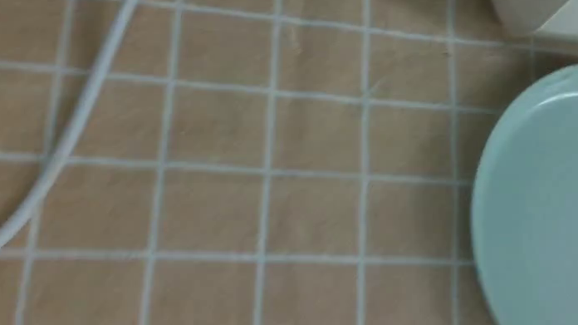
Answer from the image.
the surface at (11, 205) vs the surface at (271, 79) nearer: The surface at (11, 205).
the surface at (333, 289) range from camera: 35 cm.
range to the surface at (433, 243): 37 cm.
